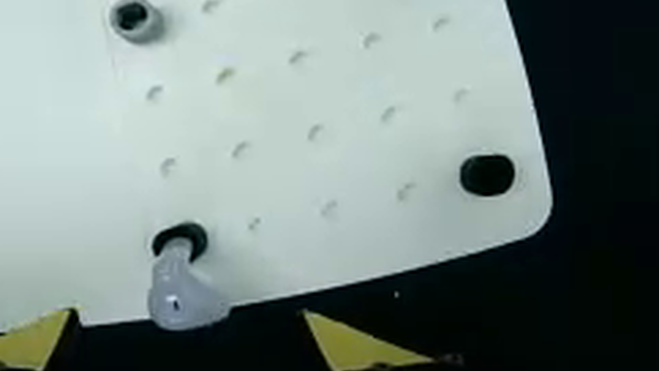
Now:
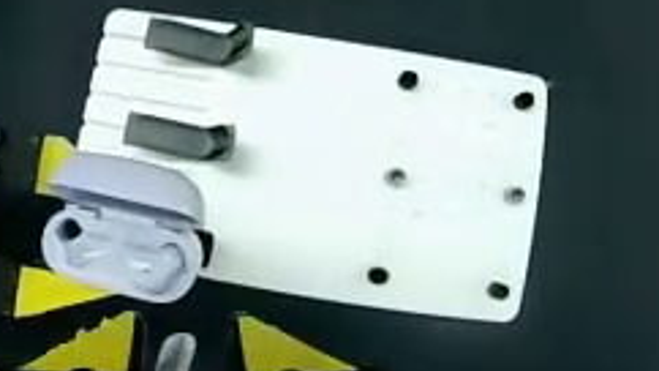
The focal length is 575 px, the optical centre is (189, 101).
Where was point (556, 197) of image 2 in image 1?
out of view
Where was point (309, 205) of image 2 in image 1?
[6, 150]
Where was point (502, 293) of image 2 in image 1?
[498, 175]
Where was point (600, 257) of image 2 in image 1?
out of view
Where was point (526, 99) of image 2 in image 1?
out of view
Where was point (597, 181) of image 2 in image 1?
out of view
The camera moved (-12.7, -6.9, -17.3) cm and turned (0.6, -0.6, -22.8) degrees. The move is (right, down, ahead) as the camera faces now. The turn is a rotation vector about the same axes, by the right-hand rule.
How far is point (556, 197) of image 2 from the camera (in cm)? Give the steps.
Same point in image 1: out of view, so can't triangulate
Depth by eye ≈ 31.8 cm
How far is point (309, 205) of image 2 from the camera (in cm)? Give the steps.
Same point in image 1: (6, 150)
Lens distortion: small
With the camera's turn undone = (6, 150) rotated by (-0.6, 0.6, 22.8) degrees = (7, 82)
Shift in x = 7 - 309 = -302 px
Pixels from centre = 7 - 189 = -182 px
Depth = (focal length * move right - pixels from centre * move ahead) / shift = (575 * (-12.7) - (-182) * (-17.3)) / (-302) = (-7302.5 - 3148.6) / (-302) = -10451.1 / (-302) = 34.6 cm
